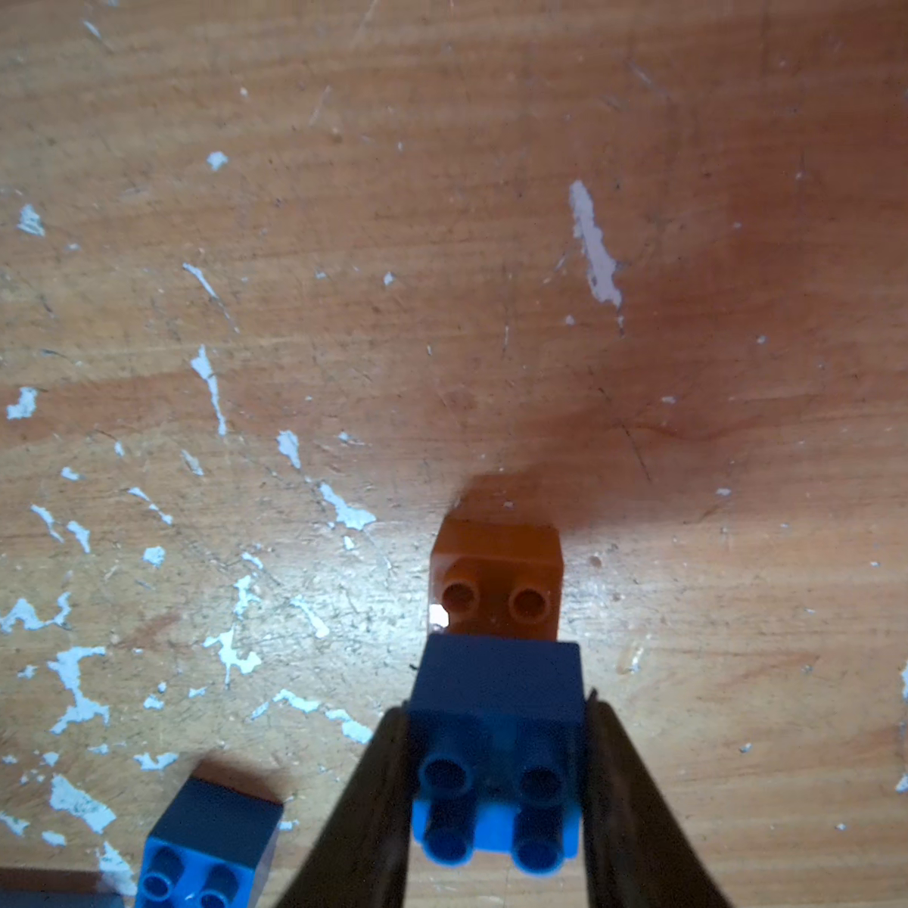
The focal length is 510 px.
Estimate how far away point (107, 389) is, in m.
0.135
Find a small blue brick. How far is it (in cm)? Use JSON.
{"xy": [495, 684], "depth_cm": 9.1}
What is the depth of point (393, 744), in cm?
8.2
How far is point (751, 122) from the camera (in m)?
0.115
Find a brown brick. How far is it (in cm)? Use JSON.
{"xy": [499, 582], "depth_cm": 11.9}
